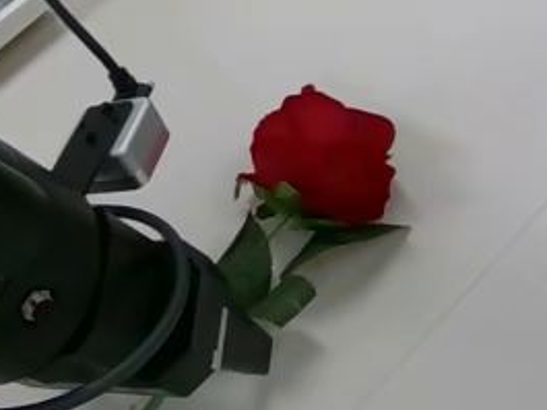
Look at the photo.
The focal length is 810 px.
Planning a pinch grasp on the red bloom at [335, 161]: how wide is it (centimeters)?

7.7 centimeters

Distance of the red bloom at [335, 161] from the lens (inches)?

16.0 inches

